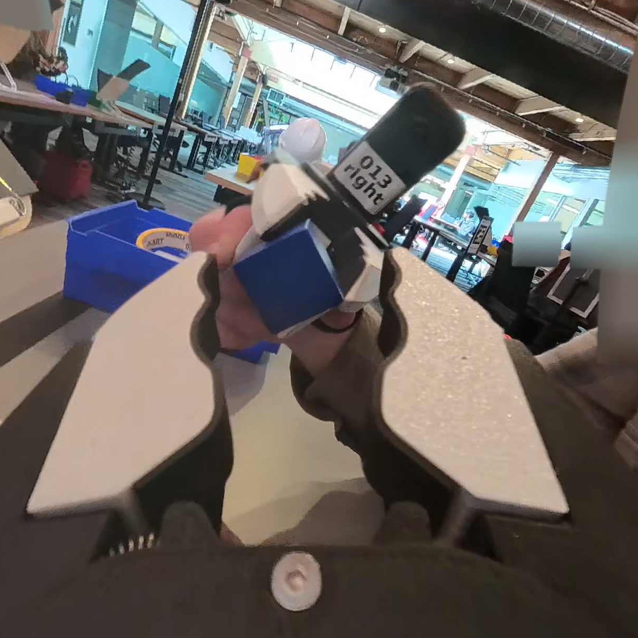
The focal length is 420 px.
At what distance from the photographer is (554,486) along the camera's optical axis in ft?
0.22

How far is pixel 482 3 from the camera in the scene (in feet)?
10.96

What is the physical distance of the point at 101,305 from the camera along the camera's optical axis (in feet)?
1.72

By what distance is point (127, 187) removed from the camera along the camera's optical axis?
150.64 inches

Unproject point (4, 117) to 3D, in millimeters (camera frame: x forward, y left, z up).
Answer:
(2018, 1616, 1036)

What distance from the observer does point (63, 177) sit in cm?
298.2

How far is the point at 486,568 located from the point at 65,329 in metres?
0.51

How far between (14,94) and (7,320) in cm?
230.0

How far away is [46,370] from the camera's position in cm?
39.8

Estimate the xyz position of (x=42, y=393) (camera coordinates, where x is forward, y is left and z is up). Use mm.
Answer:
(76, 51, -13)

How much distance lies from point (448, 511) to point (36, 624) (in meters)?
0.05

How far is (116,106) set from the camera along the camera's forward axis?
141.63 inches

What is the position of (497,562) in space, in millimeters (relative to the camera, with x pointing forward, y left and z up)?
(58, -23, -31)

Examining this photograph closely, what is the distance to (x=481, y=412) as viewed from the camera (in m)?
0.08

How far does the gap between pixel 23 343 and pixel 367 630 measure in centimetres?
47.6

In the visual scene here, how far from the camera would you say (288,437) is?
45.8 centimetres

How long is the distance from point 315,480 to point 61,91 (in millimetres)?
3115

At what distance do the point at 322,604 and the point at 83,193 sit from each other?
12.495 ft
